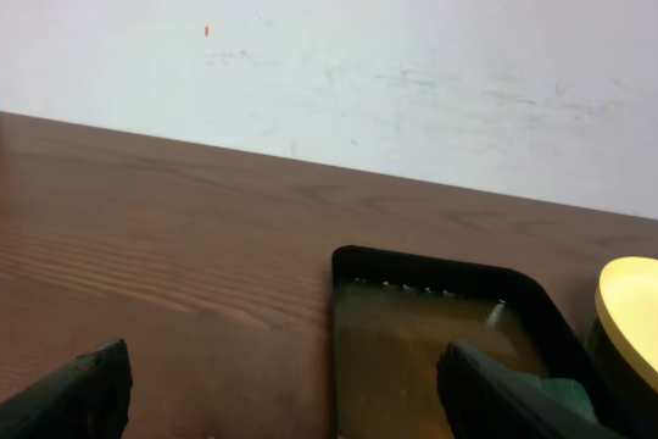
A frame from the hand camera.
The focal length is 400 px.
Is the yellow plate at (636, 278) to the gripper's left or to its right? Format: JSON
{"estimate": "right"}
For this image, determine the depth of the yellow plate at (636, 278). Report lengths in m. Format: JSON
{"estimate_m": 0.367}
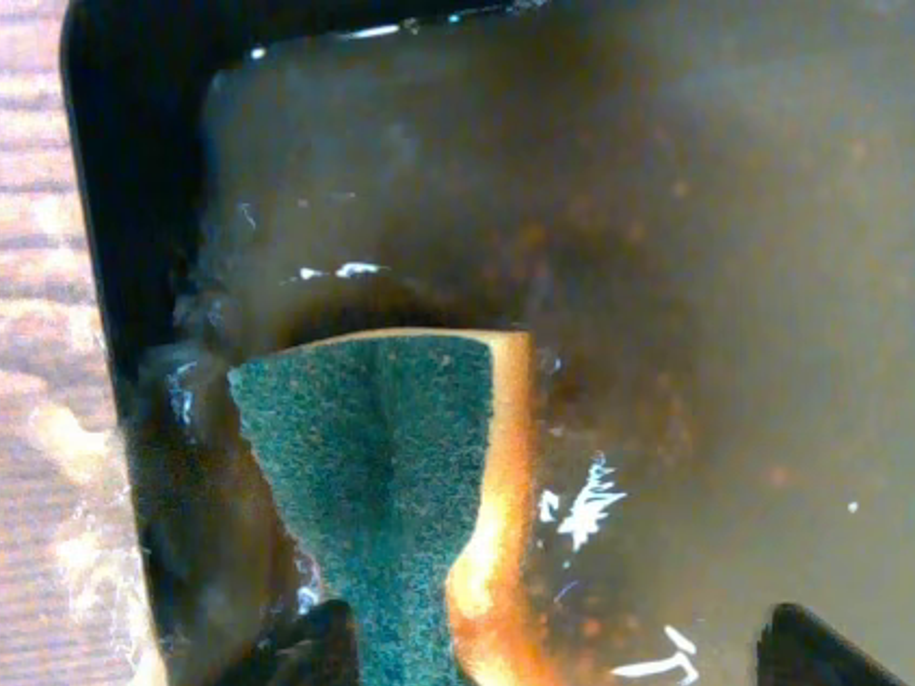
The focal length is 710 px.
Is the green-faced sponge at (388, 429) to the gripper's left or to its right? Format: JSON
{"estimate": "left"}
For this image, determine the depth of the green-faced sponge at (388, 429). Report lengths in m. Format: JSON
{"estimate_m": 0.124}
